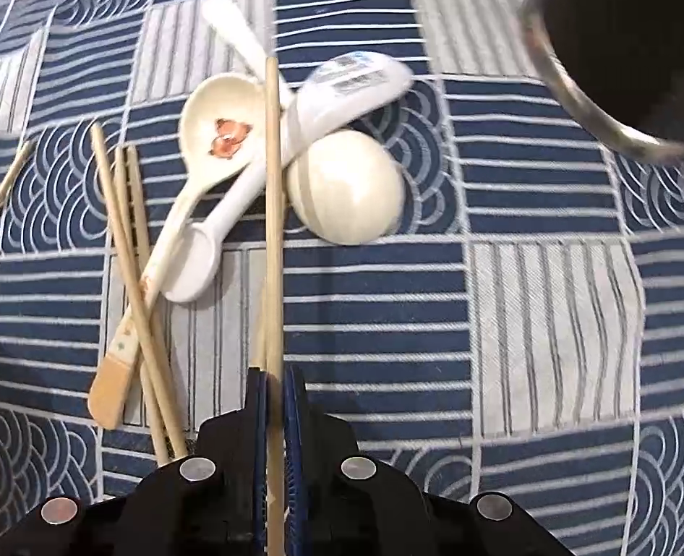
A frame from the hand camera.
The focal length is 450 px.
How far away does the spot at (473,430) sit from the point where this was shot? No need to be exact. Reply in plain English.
Depth: 15 centimetres.
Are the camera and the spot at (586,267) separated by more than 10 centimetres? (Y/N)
Y
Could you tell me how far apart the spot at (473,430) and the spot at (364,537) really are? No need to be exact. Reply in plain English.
Best guess: 9 centimetres.
